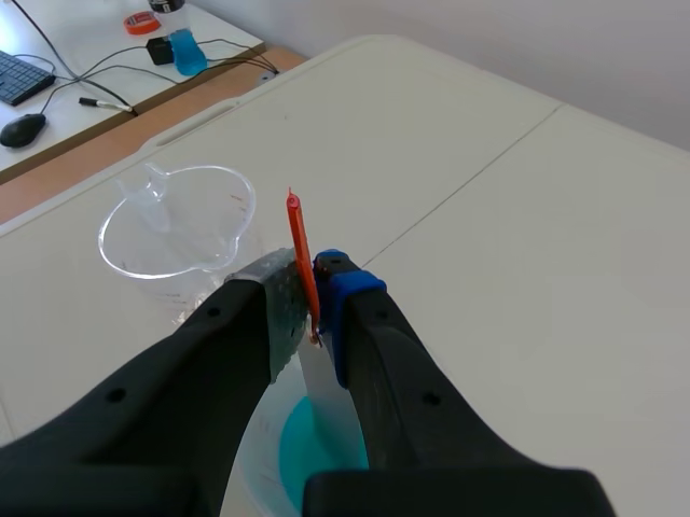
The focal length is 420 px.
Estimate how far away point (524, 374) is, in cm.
26.5
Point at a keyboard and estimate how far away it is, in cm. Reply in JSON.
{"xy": [23, 80], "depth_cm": 94.9}
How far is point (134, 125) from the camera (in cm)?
84.6
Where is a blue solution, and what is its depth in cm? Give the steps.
Position in the image: (190, 59)
Endpoints: (175, 59), (198, 45)
Apparent span = √((198 - 175)² + (59 - 45)²) = 27 px
Actual span ≈ 5.9 cm
Depth = focal length · actual span / apparent span = 420 · 5.9 / 27 = 91.8 cm
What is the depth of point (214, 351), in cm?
8.0
